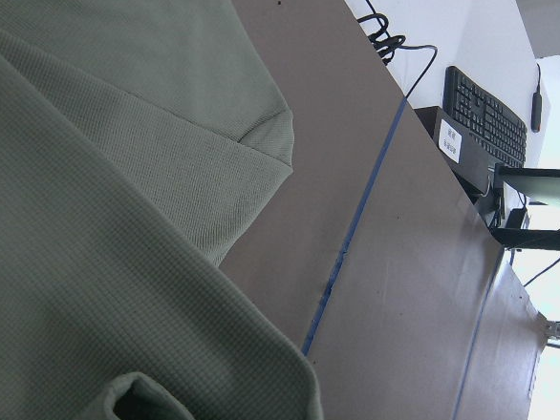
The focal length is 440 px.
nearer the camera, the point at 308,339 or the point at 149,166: The point at 149,166.
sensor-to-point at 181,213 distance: 338 millimetres.
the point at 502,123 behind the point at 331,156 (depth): 562 millimetres.
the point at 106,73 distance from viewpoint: 296 millimetres.
